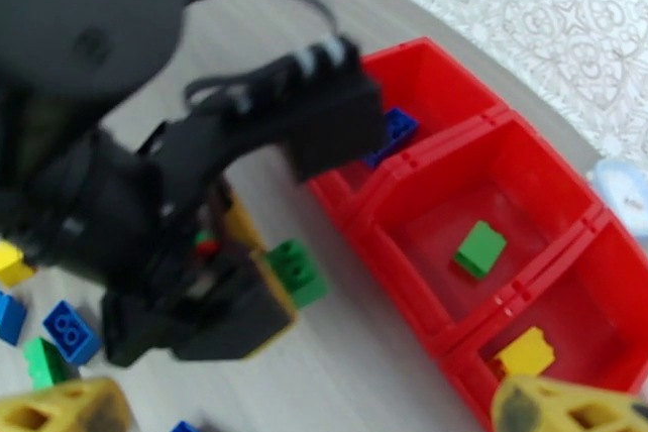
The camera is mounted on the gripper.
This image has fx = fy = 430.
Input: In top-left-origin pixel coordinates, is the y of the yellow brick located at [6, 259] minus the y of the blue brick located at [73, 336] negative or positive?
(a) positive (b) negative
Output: (b)
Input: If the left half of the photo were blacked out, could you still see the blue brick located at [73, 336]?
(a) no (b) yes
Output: (a)
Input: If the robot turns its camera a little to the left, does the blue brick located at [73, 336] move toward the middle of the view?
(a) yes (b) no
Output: (a)
